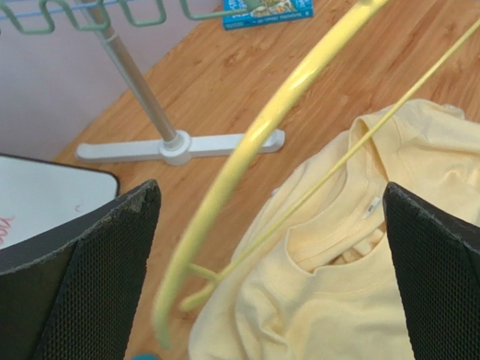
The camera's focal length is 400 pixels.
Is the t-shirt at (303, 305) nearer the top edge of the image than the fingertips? no
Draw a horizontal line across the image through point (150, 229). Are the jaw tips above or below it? above
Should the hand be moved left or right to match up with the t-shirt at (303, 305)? right
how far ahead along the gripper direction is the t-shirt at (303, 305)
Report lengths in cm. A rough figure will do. 2
